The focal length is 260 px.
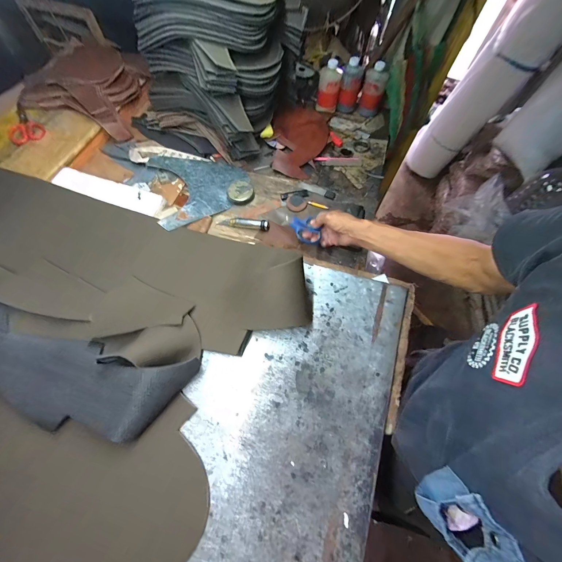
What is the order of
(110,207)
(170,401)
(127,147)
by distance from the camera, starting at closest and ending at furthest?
(170,401) → (110,207) → (127,147)

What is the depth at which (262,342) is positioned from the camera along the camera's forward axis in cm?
56.5

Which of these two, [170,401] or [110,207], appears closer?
[170,401]

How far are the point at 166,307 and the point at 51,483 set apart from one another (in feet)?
1.347

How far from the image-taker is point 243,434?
0.491 meters

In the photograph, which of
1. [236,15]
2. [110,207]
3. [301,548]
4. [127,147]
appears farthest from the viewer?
[127,147]

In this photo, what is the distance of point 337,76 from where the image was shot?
0.876 m

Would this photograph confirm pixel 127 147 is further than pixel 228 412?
Yes

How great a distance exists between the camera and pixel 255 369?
21.31 inches

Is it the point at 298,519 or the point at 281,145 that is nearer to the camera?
the point at 298,519

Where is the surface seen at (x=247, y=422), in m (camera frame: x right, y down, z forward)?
(-0.064, 0.266, 0.498)

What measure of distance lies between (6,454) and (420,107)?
5.188 ft

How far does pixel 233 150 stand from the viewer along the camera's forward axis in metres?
0.803

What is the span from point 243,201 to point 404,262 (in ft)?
1.565

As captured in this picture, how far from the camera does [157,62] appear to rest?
27.06 inches

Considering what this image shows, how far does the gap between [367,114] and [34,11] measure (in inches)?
49.92

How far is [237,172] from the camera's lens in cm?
81.7

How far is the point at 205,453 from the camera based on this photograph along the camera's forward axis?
1.573 ft

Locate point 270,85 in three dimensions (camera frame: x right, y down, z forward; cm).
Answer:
(-2.9, -55.9, 75.5)

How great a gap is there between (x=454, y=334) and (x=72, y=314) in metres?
1.610

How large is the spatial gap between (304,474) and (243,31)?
3.058 ft

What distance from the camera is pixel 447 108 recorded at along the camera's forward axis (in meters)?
1.671

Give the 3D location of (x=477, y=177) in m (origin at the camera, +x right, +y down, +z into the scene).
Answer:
(1.176, -0.616, 1.581)
